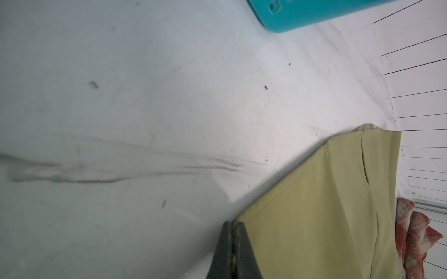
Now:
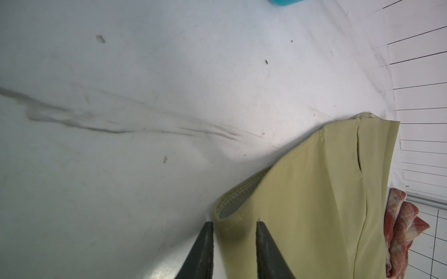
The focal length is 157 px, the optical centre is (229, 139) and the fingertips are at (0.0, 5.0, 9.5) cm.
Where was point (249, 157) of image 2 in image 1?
[253, 187]
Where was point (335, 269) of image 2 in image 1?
out of view
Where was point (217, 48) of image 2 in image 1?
[216, 80]
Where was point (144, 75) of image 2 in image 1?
[139, 116]
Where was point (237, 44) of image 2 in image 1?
[236, 73]
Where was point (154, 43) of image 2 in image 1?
[150, 82]
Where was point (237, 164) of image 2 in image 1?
[241, 196]
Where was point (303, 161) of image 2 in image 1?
[311, 178]
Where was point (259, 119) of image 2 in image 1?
[262, 146]
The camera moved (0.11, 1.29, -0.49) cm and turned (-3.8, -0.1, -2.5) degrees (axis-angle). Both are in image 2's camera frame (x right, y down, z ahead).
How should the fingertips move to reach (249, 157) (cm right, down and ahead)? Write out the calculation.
Match in image 1: (253, 187)
Lens distortion: small, but non-square pixels can throw off triangulation
Depth by eye ≈ 12.1 cm
Right of the camera = (x − centre x) × depth ÷ focal length = (249 − 229) × 12.1 ÷ 157 = 1.5 cm
Down from the camera = (y − centre y) × depth ÷ focal length = (157 − 139) × 12.1 ÷ 157 = 1.4 cm
Offset = (right, down, depth) − fingertips = (1.5, 1.4, 12.1) − (0.0, 5.0, 9.5) = (1.5, -3.6, 2.6) cm
Between the fingers? no
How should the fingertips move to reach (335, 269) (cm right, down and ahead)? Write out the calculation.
Match in image 1: out of view, so can't triangulate
Depth by eye ≈ 18.5 cm
Right of the camera ≈ 12.5 cm
Down from the camera ≈ 14.4 cm
Offset = (right, down, depth) − fingertips = (12.5, 14.4, 18.5) − (0.0, 5.0, 9.5) = (12.5, 9.4, 9.0) cm
Between the fingers? no
